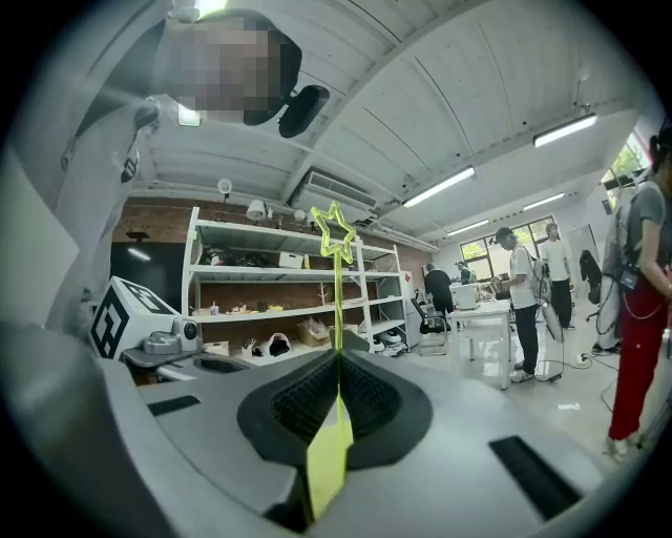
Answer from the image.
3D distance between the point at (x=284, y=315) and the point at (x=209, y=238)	125 cm
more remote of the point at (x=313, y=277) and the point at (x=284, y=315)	the point at (x=313, y=277)
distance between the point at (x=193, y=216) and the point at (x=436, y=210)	475 cm
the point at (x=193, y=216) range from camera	119 cm
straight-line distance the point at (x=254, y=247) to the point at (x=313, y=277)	94 cm
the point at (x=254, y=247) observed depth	207 cm
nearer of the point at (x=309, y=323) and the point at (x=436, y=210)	the point at (x=309, y=323)
